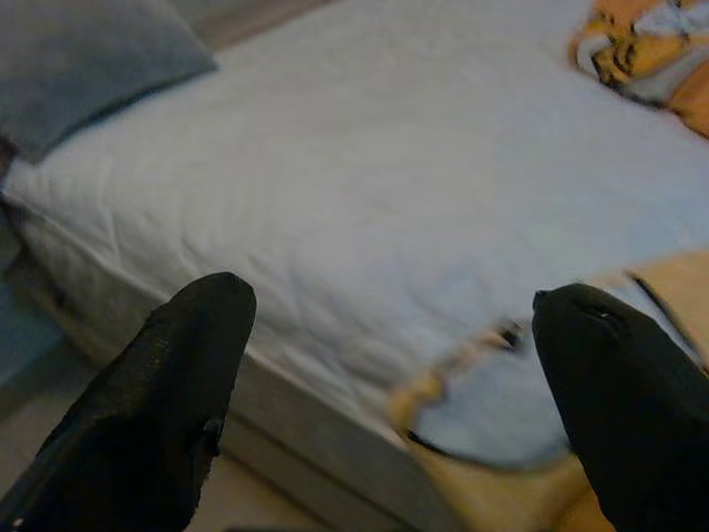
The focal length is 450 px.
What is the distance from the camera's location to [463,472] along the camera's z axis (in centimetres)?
30.9

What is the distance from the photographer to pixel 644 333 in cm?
7.3

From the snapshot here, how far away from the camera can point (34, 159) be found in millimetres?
713

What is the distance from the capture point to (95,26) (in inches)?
30.29

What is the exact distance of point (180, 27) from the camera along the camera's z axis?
856 millimetres

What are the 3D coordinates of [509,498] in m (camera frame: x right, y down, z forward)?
(0.100, 0.154, 0.303)

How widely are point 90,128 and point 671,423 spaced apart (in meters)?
0.918

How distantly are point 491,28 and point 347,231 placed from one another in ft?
2.086

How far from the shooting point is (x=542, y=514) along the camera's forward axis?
29.5 cm

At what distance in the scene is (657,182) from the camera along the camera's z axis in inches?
16.71

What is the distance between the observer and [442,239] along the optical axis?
0.414 m

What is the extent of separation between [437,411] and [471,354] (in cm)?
4.9

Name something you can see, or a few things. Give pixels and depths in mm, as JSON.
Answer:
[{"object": "white mattress", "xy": [388, 222], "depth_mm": 448}]

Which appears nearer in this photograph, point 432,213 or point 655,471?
point 655,471

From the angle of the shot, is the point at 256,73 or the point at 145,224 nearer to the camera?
the point at 145,224

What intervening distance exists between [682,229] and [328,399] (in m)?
0.332

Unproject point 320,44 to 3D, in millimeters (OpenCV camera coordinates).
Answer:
(-81, -468, 948)

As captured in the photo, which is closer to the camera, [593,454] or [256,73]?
[593,454]
